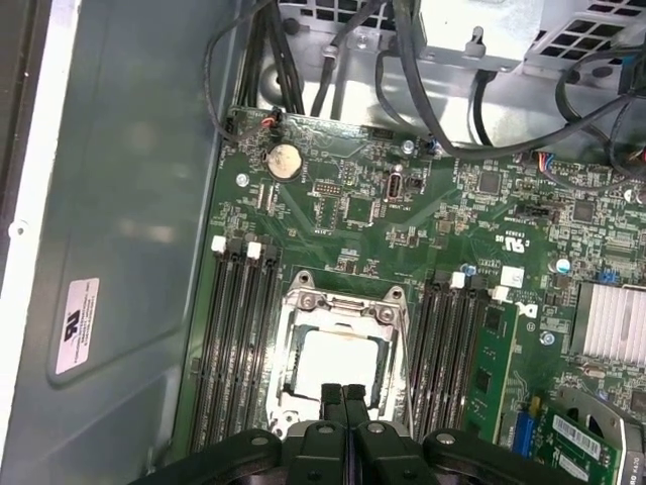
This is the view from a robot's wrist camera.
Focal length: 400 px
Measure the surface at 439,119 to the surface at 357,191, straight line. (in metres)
0.072 metres
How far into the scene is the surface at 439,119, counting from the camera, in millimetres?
Roughly 252 millimetres from the viewpoint.
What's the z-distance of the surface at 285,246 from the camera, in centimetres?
Its depth is about 24.0 centimetres.
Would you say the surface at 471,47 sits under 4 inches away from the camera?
No
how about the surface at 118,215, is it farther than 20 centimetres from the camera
No
